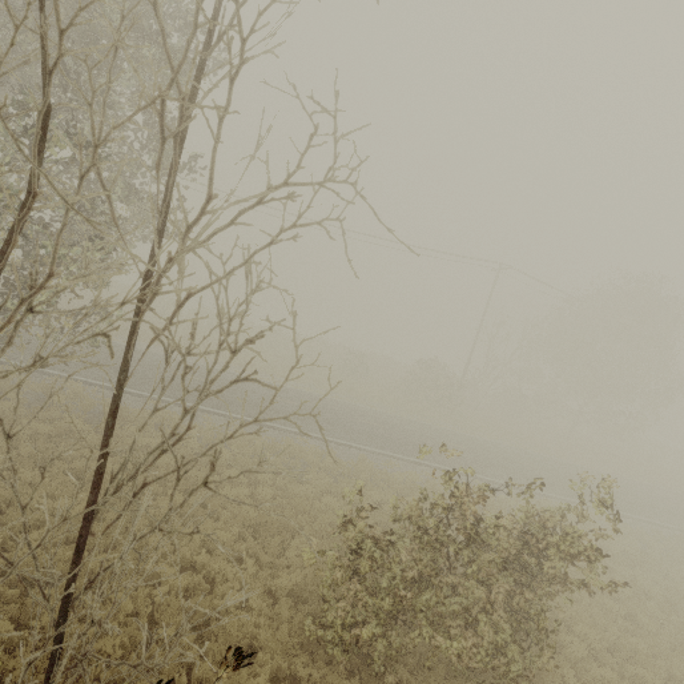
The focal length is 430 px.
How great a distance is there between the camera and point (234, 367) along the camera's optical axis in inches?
1082

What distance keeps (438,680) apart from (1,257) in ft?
31.2

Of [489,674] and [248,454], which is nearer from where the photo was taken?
[489,674]

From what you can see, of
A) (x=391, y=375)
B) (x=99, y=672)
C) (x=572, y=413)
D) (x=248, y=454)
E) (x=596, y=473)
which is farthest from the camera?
(x=391, y=375)

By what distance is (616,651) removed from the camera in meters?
10.6

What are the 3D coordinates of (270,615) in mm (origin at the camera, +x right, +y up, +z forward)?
(-1460, -5628, 8413)

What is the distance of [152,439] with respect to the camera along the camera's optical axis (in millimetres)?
13992

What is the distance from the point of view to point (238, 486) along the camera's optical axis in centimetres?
1334

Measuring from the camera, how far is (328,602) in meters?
7.66

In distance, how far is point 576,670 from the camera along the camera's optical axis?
31.6ft

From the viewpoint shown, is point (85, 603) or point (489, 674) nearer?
point (85, 603)

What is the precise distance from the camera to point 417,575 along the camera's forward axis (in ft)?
24.5

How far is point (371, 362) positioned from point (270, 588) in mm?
34462

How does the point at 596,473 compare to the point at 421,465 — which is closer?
the point at 421,465

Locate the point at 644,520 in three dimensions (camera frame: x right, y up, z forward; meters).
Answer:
(15.69, -9.35, 21.46)

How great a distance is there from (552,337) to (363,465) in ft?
83.2

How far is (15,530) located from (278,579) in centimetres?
574

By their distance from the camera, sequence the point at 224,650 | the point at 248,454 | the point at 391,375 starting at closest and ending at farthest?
the point at 224,650, the point at 248,454, the point at 391,375

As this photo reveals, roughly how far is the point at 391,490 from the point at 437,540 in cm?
792

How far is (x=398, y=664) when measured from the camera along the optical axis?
26.6 feet

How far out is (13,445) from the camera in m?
12.1
